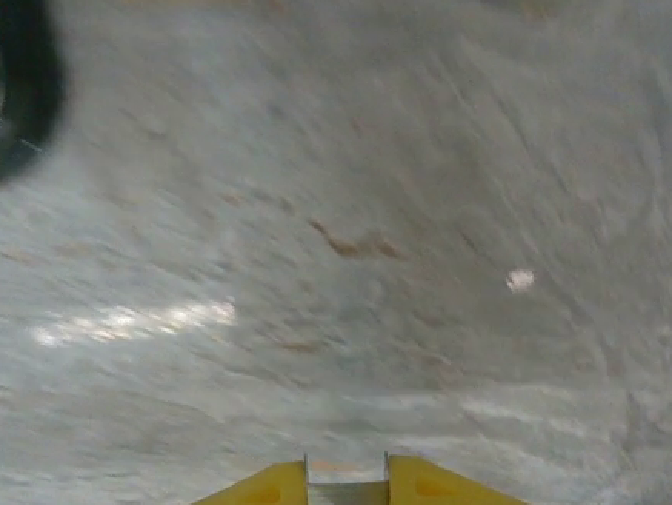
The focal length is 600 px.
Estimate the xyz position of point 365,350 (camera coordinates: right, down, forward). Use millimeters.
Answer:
(5, 18, 108)

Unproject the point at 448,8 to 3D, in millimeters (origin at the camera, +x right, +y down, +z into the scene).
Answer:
(16, -35, 87)

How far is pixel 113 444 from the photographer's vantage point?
118 millimetres

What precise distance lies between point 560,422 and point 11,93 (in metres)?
0.108

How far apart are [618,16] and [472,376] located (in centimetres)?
6.3

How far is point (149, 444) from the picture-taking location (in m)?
0.117

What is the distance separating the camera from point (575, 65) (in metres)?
0.089

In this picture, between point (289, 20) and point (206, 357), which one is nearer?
point (289, 20)

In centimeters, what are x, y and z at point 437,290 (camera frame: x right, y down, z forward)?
(1.7, 0.7, 10.3)

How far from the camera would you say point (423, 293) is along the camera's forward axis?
0.104 metres

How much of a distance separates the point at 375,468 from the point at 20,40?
0.313ft

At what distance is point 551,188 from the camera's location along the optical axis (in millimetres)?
96

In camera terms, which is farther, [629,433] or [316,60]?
[629,433]

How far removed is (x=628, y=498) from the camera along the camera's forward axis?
119 millimetres

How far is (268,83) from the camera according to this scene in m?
0.092

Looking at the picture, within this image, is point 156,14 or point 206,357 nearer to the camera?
point 156,14

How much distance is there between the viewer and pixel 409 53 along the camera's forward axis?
3.52 inches

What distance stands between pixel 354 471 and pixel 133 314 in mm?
53

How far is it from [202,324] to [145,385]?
18mm

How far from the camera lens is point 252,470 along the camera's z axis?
0.119 m
